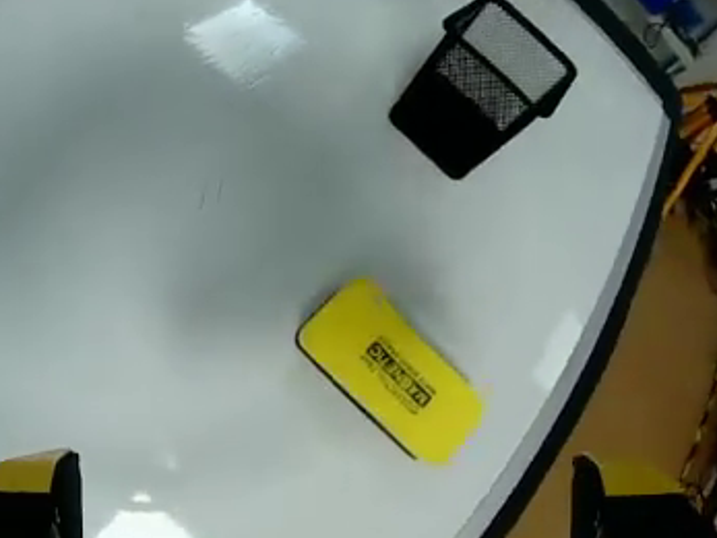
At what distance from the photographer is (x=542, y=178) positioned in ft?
1.102

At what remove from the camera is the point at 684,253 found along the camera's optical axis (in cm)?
162.4

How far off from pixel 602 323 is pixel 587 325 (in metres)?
0.020

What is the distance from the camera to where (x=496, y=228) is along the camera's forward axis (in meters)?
0.306

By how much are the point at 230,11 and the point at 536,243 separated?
296 millimetres

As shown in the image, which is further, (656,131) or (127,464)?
(656,131)

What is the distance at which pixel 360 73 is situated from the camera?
1.000ft

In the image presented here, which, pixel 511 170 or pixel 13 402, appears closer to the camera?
pixel 13 402

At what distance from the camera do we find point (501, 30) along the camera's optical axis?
248mm

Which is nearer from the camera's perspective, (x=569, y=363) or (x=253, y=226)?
(x=253, y=226)

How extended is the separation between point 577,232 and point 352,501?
27.1 centimetres

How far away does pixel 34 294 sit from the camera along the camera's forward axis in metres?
0.197

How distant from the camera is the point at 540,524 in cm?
109.0

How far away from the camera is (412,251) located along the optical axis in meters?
0.278

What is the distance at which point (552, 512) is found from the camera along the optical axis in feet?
3.650

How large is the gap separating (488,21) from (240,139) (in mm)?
182

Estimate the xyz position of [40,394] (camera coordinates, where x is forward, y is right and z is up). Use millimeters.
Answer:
(185, -173, -69)

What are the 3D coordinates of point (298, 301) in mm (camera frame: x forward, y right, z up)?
(247, -34, -18)

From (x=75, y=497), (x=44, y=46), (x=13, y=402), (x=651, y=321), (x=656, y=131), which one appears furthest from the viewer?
(x=651, y=321)

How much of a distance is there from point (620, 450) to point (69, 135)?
1.676 m

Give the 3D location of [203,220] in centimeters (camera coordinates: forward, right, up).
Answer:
(24.1, -9.0, 2.8)

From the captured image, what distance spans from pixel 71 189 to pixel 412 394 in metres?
0.232

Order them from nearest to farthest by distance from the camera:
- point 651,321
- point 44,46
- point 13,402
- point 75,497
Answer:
point 75,497
point 13,402
point 44,46
point 651,321
